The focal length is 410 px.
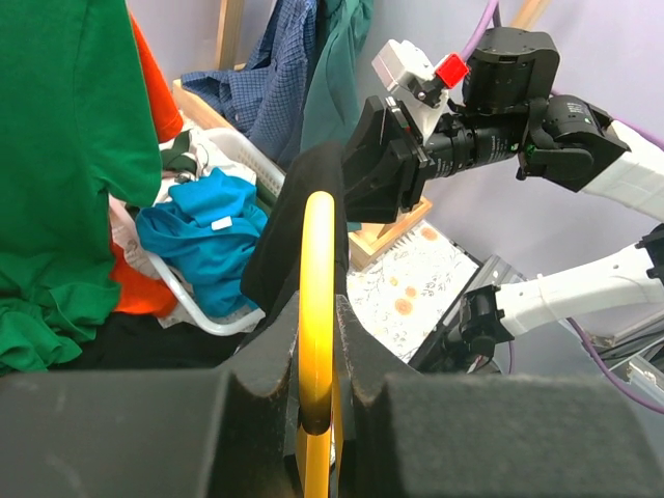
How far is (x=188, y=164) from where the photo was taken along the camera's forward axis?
0.602 m

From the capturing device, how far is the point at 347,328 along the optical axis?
10.5cm

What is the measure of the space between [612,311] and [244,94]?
2.795 feet

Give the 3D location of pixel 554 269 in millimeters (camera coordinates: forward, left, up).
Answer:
(836, -477, -34)

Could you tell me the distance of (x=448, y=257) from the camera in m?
0.861

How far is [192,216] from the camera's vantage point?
54.2 cm

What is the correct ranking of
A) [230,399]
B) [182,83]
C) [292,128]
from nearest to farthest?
[230,399] < [292,128] < [182,83]

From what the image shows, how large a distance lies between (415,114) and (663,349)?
0.912m

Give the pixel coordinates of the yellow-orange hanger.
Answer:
[316,265]

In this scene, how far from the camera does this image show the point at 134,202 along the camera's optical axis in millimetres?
441

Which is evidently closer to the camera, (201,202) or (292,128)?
(201,202)

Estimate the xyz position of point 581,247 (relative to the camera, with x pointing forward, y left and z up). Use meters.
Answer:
(0.777, -0.497, 0.010)

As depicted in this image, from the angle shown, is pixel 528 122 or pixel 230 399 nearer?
pixel 230 399

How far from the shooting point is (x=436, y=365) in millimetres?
679

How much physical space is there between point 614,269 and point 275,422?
0.582 metres

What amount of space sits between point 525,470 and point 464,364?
70.8 cm

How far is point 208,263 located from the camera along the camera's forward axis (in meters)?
0.535

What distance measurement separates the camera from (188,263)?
537 mm
